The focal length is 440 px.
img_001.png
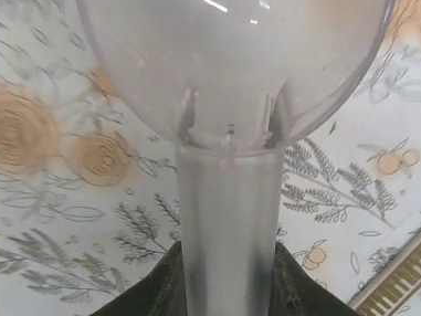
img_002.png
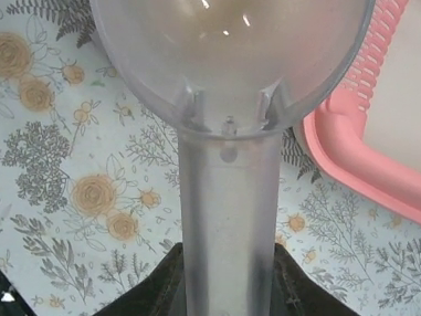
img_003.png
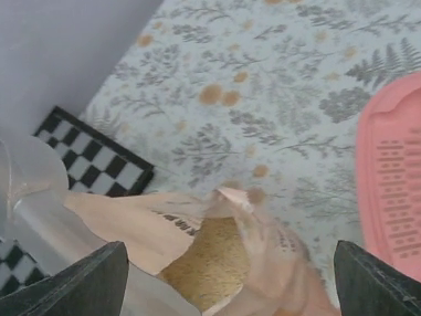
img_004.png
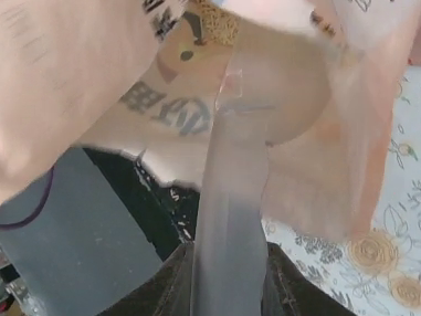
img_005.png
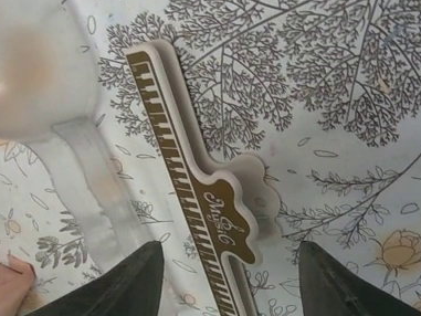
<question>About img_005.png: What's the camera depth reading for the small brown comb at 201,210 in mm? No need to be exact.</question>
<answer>Approximately 190 mm.</answer>
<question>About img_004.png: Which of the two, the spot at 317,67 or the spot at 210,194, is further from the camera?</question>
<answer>The spot at 317,67 is the farther one.</answer>
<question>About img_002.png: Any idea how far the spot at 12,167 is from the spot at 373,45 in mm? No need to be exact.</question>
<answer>About 358 mm.</answer>
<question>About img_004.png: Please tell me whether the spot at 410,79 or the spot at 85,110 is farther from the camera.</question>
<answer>Probably the spot at 410,79.</answer>
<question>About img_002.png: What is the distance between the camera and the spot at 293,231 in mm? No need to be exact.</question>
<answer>The spot at 293,231 sits about 497 mm away.</answer>
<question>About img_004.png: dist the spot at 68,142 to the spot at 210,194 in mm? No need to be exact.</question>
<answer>roughly 48 mm</answer>
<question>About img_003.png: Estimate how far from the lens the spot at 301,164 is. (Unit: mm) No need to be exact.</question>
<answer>Estimated at 561 mm.</answer>
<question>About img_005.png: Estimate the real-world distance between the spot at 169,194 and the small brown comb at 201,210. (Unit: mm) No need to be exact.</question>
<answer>About 25 mm apart.</answer>
